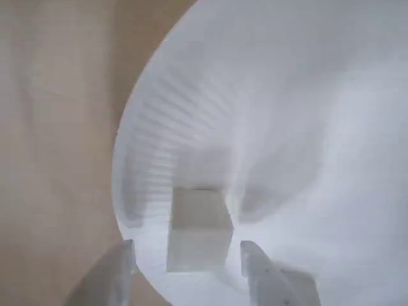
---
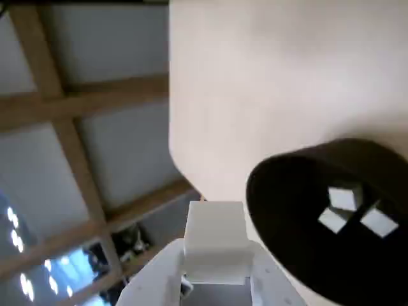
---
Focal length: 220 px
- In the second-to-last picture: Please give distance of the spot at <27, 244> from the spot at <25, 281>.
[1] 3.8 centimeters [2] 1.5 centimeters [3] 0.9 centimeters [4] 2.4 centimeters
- [1] 3.8 centimeters
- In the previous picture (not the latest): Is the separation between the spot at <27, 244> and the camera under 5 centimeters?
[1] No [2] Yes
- [1] No
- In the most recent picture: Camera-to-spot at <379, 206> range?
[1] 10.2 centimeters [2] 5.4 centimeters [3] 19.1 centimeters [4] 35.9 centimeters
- [3] 19.1 centimeters
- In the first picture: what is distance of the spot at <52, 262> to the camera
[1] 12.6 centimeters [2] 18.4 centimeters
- [1] 12.6 centimeters
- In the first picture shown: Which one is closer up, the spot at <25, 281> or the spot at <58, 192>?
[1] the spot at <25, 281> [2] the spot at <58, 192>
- [2] the spot at <58, 192>
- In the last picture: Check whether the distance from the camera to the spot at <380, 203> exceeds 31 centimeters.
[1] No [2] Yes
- [1] No
